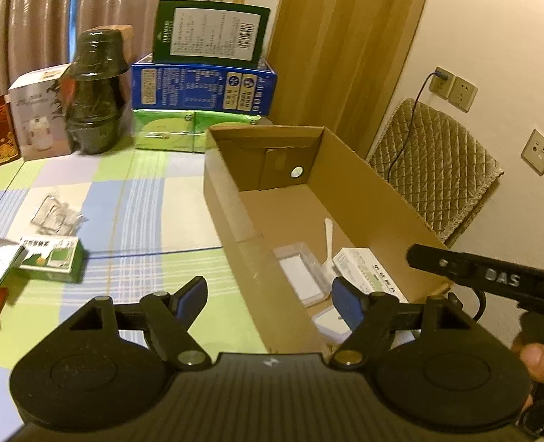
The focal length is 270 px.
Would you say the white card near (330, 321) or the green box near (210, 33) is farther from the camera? the green box
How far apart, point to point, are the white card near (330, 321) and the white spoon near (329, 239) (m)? roughly 0.149 m
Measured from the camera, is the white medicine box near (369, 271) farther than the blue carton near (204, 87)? nope
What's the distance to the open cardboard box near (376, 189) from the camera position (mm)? roughly 371 mm
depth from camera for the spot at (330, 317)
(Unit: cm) roughly 32.8 cm
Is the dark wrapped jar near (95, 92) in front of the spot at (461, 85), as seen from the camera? yep
